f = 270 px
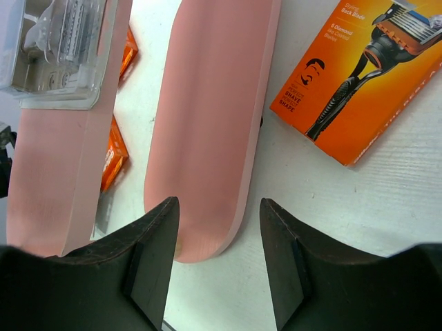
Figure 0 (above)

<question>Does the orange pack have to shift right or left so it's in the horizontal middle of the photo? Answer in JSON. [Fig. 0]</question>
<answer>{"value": "left"}</answer>
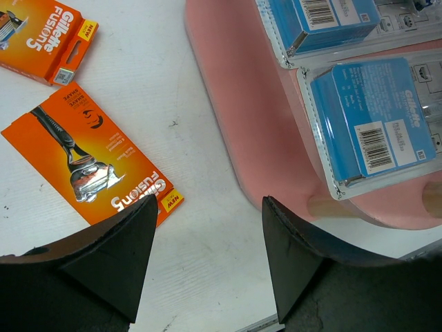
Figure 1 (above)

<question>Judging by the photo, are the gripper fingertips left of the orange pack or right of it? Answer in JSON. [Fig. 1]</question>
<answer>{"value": "right"}</answer>
